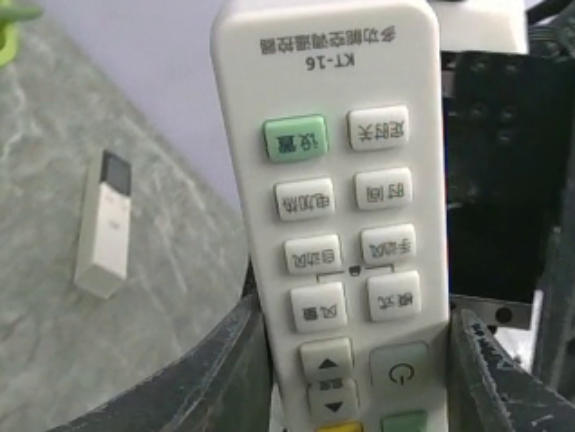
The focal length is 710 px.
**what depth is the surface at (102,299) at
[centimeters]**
54.5 centimeters, roughly.

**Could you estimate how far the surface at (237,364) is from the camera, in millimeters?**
That's 107 millimeters.

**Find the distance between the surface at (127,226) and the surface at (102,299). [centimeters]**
About 6.9 centimeters, straight-line.

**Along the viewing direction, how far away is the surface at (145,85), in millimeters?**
I'd say 831 millimeters.

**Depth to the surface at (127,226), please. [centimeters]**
58.8 centimeters from the camera.

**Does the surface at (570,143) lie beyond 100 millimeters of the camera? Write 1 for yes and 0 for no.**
1

